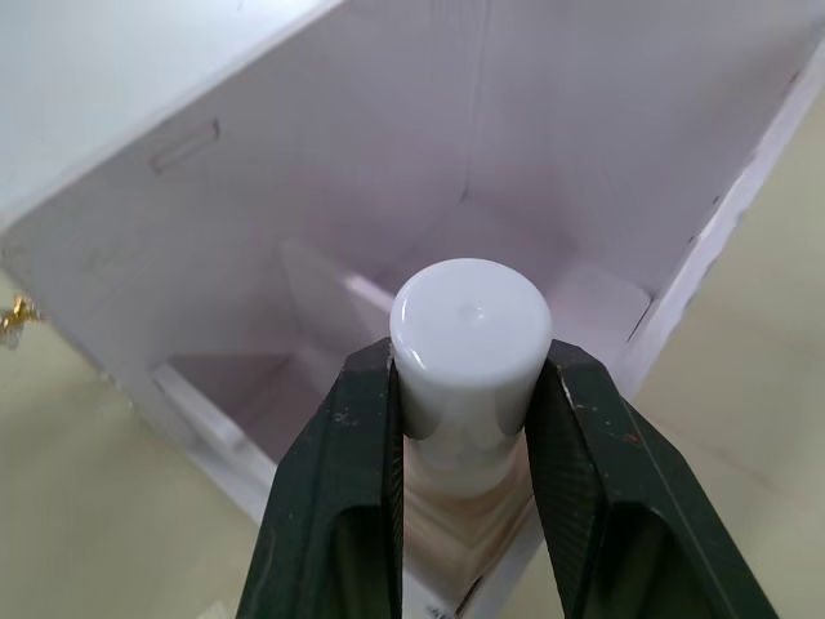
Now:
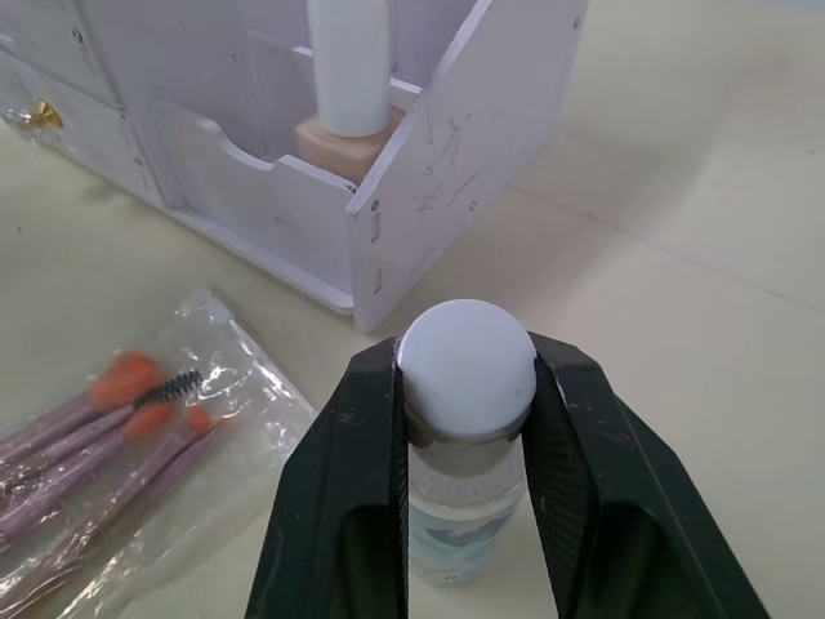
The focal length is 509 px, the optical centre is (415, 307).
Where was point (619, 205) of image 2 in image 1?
[753, 426]
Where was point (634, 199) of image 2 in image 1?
[772, 414]
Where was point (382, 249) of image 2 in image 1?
out of view
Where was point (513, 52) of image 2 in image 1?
hidden
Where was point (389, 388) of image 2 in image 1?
on the gripper
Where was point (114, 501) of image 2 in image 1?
out of view
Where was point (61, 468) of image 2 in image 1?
out of view
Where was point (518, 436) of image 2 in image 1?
on the gripper
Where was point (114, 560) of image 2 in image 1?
out of view
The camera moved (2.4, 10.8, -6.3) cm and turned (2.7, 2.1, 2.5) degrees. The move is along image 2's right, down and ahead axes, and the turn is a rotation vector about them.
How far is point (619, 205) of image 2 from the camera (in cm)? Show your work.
In image 1: (753, 426)
Lens distortion: small
With the camera's turn undone = (753, 426) rotated by (-2.7, -2.1, -2.5) degrees = (736, 434)
Parallax in y = 434 - 205 = 229 px
Pixels from centre = 434 - 307 = 127 px
Depth = (focal length · move down - pixels from centre · move ahead) / parallax = (509 · 10.8 - 127 · (-6.3)) / 229 = (5497.2 - (-800.1)) / 229 = 6297.3 / 229 = 27.5 cm
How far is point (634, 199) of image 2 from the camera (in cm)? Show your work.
In image 1: (772, 414)
Lens distortion: small
With the camera's turn undone = (772, 414) rotated by (-2.7, -2.1, -2.5) degrees = (753, 421)
Parallax in y = 421 - 199 = 222 px
Pixels from centre = 421 - 307 = 114 px
Depth = (focal length · move down - pixels from centre · move ahead) / parallax = (509 · 10.8 - 114 · (-6.3)) / 222 = (5497.2 - (-718.2)) / 222 = 6215.4 / 222 = 28.0 cm
